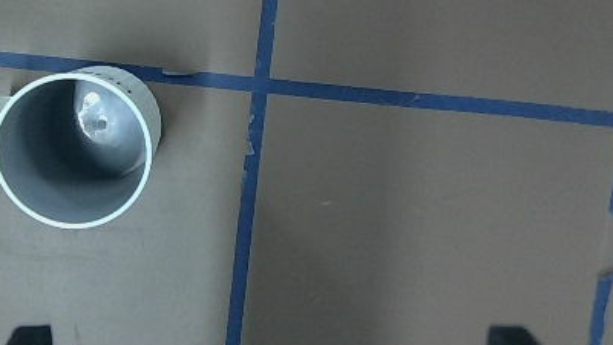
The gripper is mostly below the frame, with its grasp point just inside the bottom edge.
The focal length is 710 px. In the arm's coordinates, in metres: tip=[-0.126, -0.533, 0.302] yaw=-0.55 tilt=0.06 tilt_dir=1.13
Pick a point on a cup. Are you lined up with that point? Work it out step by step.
Cup: pixel (74, 140)
Spot straight below the gripper: (235, 152)
Gap right in the picture ≈ -0.106 m
Gap up in the picture ≈ 0.010 m
Picture right, in the arm's axes = (cos(yaw), sin(yaw)) = (cos(-0.55), sin(-0.55)) = (0.853, -0.523)
Picture up, in the arm's axes = (-sin(yaw), cos(yaw)) = (0.523, 0.853)
Move = gap right × picture right + gap up × picture up = -0.106 × (0.853, -0.523) + 0.010 × (0.523, 0.853) = (-0.085, 0.064) m
New position = tip + move = (-0.126, -0.533) + (-0.085, 0.064) = (-0.211, -0.469) m
Length of the move = √((-0.085)² + 0.064²) = 0.106 m
Lined up (within 0.02 m)? 0.106 ≥ 0.02, so no
